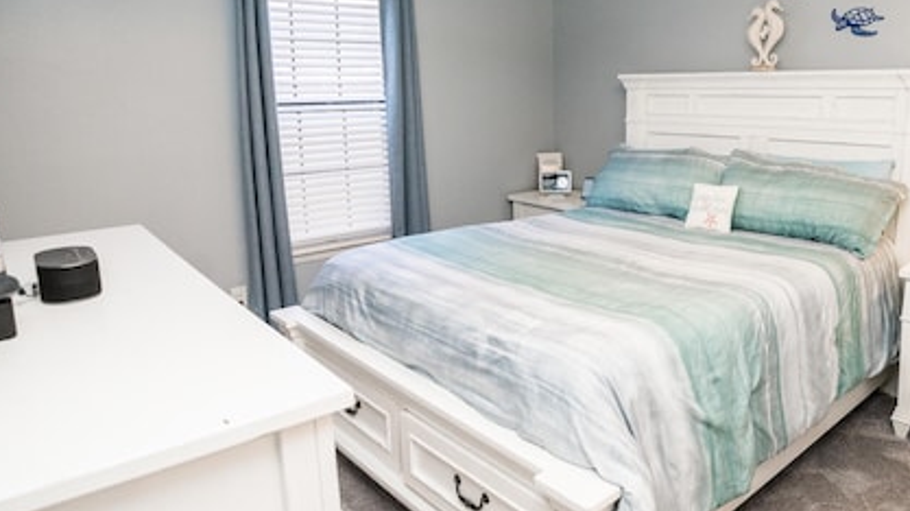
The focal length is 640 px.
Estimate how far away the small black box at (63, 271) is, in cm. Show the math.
Opposite edges: (35, 274), (101, 274)
Physical span ≈ 14.2 cm
Apparent span = 101 − 35 = 66 px
Distance = focal length × physical span ÷ apparent span = 640 × 14.2 ÷ 66 = 137.7 cm
